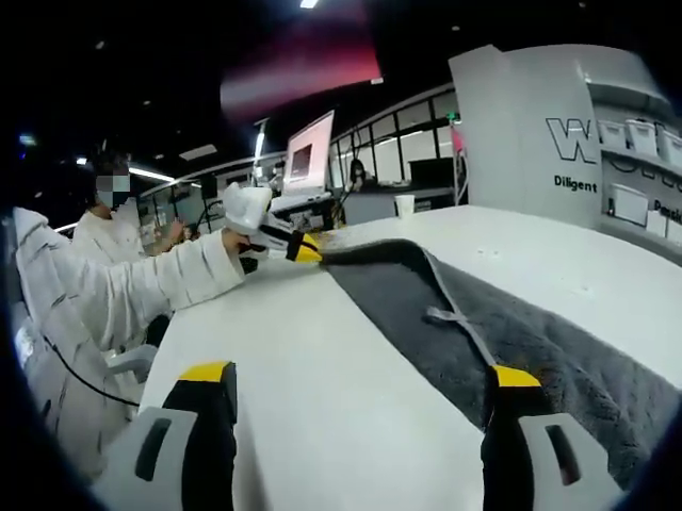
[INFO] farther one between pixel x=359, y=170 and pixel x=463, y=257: pixel x=359, y=170
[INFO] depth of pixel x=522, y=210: 198.8 cm
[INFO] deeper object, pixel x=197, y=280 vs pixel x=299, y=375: pixel x=197, y=280
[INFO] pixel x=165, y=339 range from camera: 24.6 cm
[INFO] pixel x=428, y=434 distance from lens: 11.8 cm
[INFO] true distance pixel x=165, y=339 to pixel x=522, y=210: 291.2 cm
